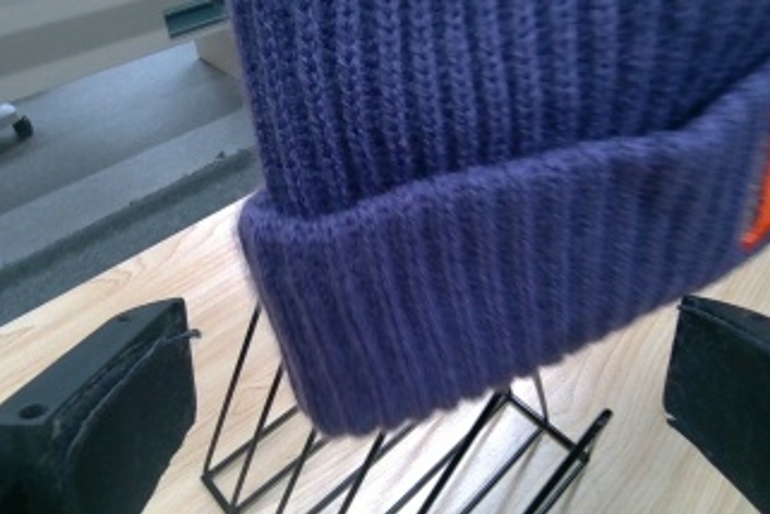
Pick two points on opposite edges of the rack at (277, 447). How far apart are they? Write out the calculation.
True span ≈ 21.9 cm
Edges: (217, 429), (551, 507)
Span in the image = √((551 - 217)² + (507 - 429)²) = 343 px
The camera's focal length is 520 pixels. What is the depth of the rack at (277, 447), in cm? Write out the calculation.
Depth = focal length · true span / span in the image = 520 · 21.9 / 343 = 33.2 cm
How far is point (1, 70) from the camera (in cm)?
108.1
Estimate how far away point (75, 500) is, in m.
0.07
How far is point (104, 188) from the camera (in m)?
1.41
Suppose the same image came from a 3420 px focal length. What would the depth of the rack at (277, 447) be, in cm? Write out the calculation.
Depth = focal length · true span / span in the image = 3420 · 21.9 / 343 = 218.4 cm
